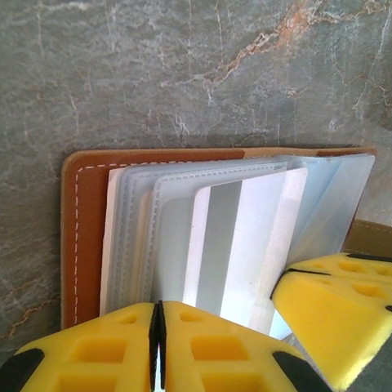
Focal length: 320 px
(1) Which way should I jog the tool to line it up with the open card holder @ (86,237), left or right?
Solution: left
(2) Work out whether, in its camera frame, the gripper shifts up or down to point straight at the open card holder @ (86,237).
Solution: up
